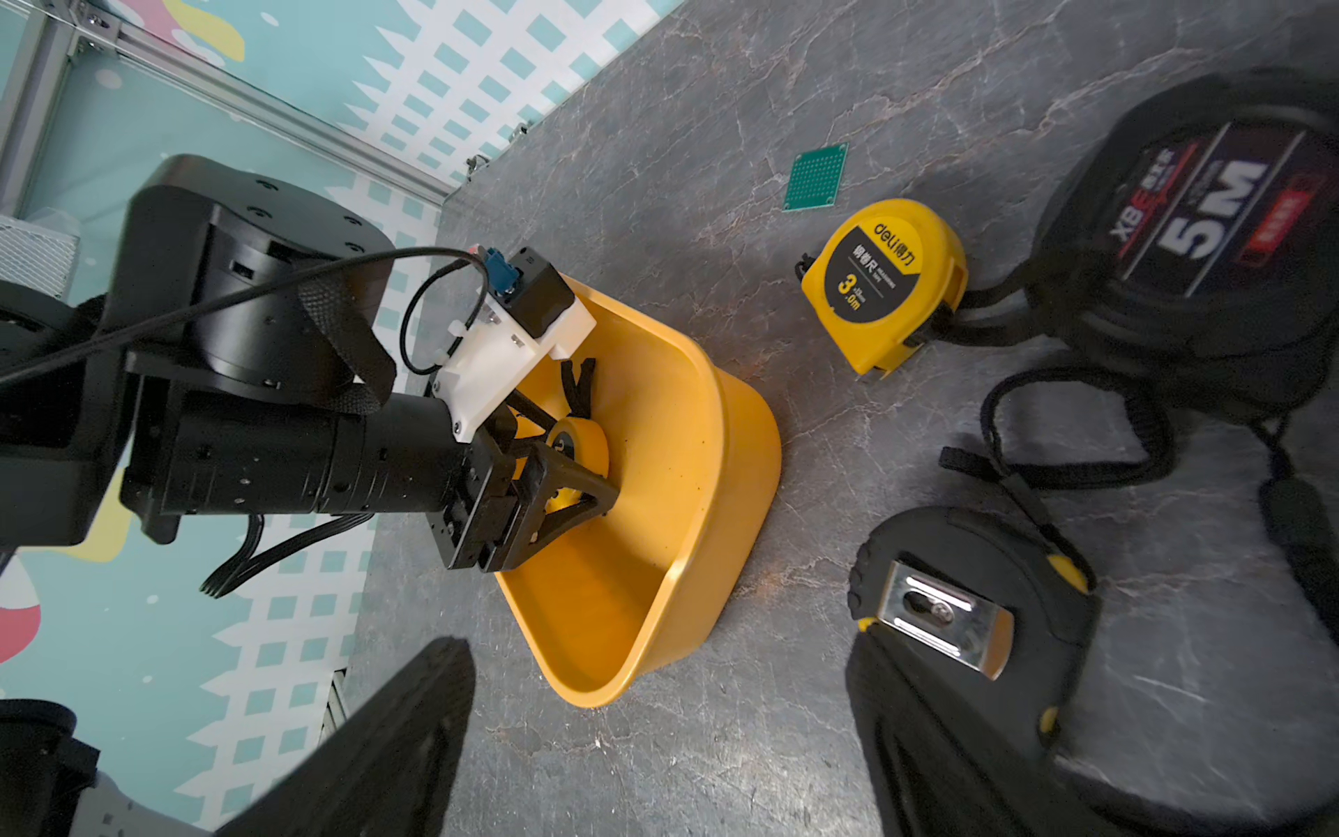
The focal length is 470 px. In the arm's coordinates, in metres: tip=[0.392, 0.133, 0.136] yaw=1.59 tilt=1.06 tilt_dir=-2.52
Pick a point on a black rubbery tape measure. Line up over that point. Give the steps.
Black rubbery tape measure: at (946, 568)
Where the gripper would land: (865, 636)
Offset right in the image ≈ 0.029 m
Offset up in the image ≈ 0.020 m
Image right, in the arm's axes = (cos(yaw), sin(yaw)) = (cos(1.59), sin(1.59)) = (-0.019, 1.000)
Image up, in the arm's axes = (-sin(yaw), cos(yaw)) = (-1.000, -0.019)
Move = offset right × image right + offset up × image up = 0.029 × (-0.019, 1.000) + 0.020 × (-1.000, -0.019) = (-0.021, 0.029) m
New position = tip + move = (0.392, 0.133) + (-0.021, 0.029) = (0.371, 0.162) m
Length of the move = √((-0.021)² + 0.029²) = 0.036 m
Lined up already (within 0.02 m)? 0.036 ≥ 0.02, so no
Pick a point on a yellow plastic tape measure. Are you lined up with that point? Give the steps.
Yellow plastic tape measure: at (890, 266)
Where the gripper would land: (865, 636)
Offset right in the image ≈ 0.028 m
Offset up in the image ≈ 0.123 m
Image right, in the arm's axes = (cos(yaw), sin(yaw)) = (cos(1.59), sin(1.59)) = (-0.019, 1.000)
Image up, in the arm's axes = (-sin(yaw), cos(yaw)) = (-1.000, -0.019)
Move = offset right × image right + offset up × image up = 0.028 × (-0.019, 1.000) + 0.123 × (-1.000, -0.019) = (-0.124, 0.026) m
New position = tip + move = (0.392, 0.133) + (-0.124, 0.026) = (0.268, 0.159) m
Length of the move = √((-0.124)² + 0.026²) = 0.127 m
Lined up (within 0.02 m)? 0.127 ≥ 0.02, so no
